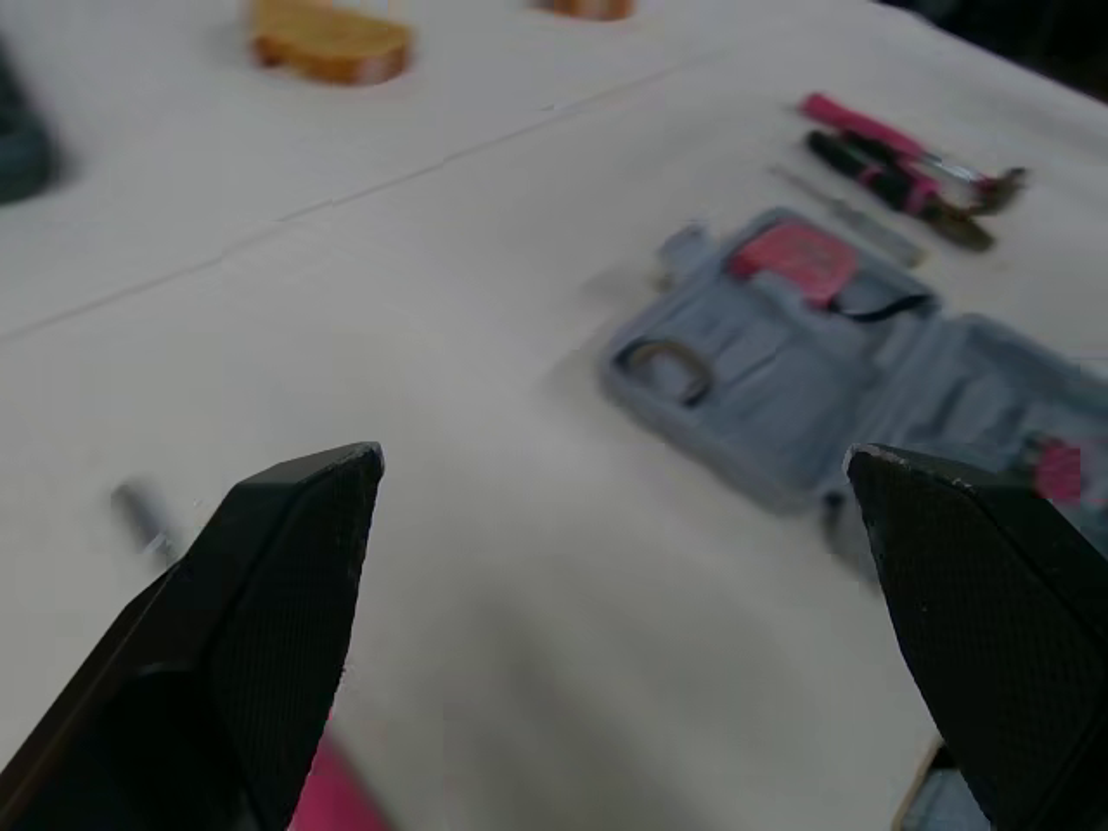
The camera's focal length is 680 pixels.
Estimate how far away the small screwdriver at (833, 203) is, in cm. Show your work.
Physical size ≈ 12.5 cm
Opposite edges: (774, 164), (921, 262)
Size in the image = √((921 - 774)² + (262 - 164)²) = 177 px
Depth = focal length · physical size / size in the image = 680 · 12.5 / 177 = 48.0 cm
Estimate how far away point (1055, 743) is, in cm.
6.2
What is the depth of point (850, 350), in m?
0.360
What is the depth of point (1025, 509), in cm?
7.3
